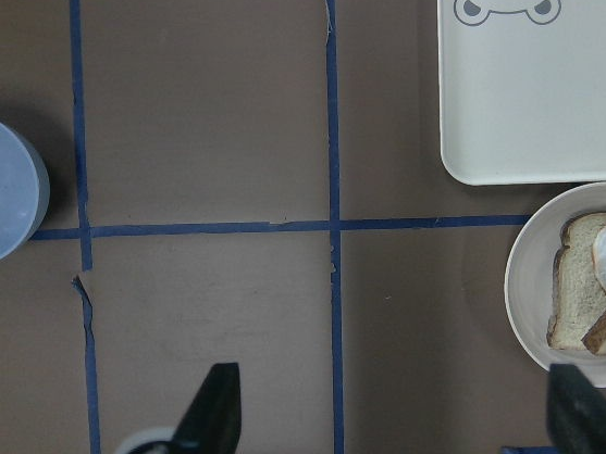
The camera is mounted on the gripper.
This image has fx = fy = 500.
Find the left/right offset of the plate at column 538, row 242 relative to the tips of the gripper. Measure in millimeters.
169 millimeters to the right
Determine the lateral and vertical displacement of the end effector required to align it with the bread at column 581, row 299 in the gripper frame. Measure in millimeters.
207 millimeters to the right / 80 millimeters down
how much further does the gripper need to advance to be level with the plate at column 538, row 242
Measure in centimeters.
33.8 centimeters
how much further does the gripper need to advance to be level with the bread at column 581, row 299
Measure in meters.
0.321 meters
